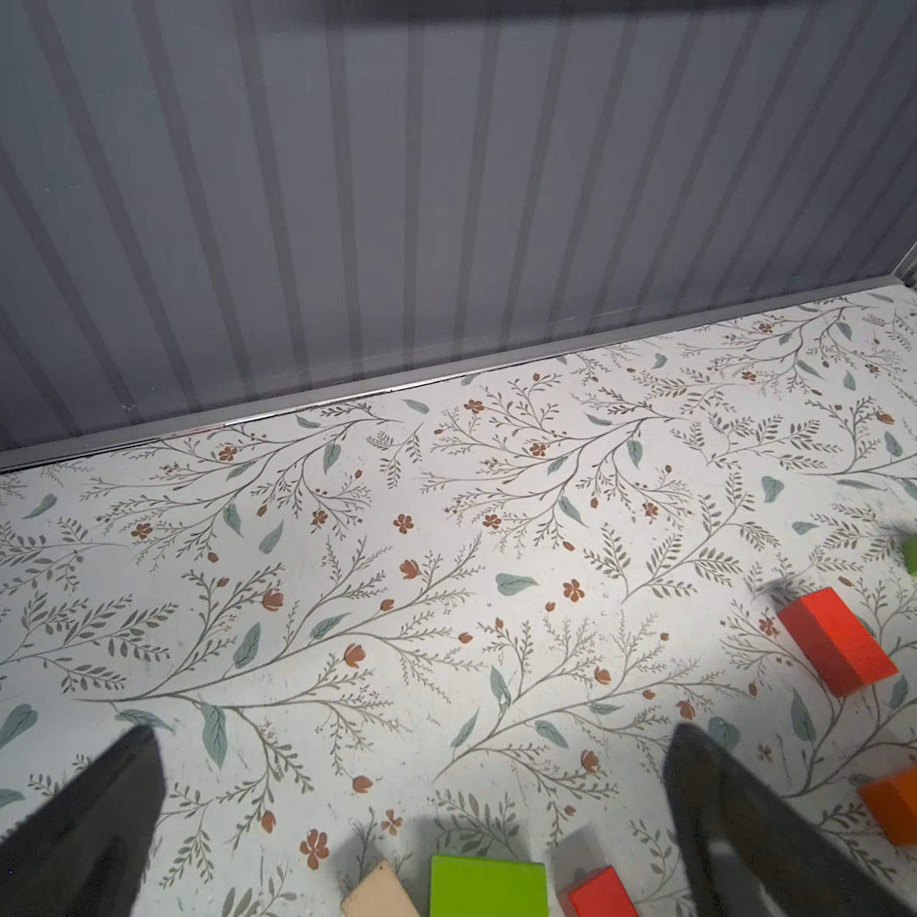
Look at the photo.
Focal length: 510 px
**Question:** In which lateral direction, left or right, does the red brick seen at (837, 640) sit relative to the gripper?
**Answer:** right

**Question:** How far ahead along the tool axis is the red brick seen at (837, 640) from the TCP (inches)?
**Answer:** 7.6

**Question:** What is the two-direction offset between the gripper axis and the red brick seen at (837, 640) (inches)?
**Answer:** 11.3 right; 6.7 down

